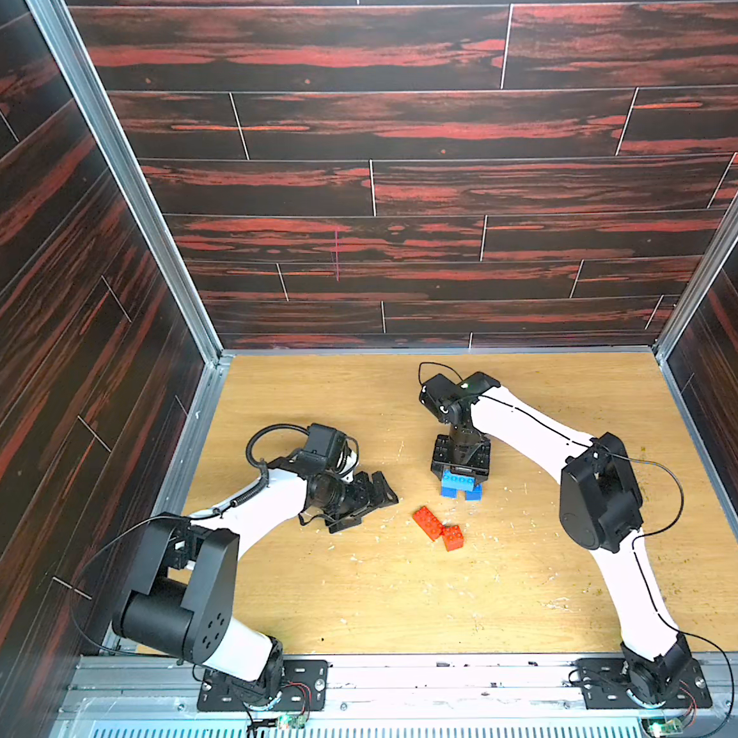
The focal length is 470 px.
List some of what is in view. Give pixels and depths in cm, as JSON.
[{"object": "red 2x4 brick", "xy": [430, 526], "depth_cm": 91.0}, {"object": "red 2x2 brick", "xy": [454, 538], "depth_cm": 87.4}, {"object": "aluminium front rail", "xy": [507, 695], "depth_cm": 74.8}]
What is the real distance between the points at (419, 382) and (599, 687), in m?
0.57
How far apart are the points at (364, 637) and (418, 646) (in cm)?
9.5
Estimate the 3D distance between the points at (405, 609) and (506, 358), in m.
0.67
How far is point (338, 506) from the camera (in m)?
0.78
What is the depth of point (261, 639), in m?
0.64
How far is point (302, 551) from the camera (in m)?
0.90
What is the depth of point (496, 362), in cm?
121.0
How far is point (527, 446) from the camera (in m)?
0.64
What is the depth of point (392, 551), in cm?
90.3
